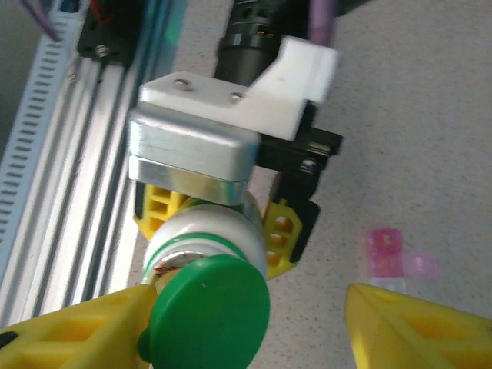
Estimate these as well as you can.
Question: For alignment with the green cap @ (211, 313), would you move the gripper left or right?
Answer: Left.

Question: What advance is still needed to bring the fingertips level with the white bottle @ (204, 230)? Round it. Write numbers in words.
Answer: Two centimetres.

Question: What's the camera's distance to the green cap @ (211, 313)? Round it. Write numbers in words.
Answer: Eight centimetres.

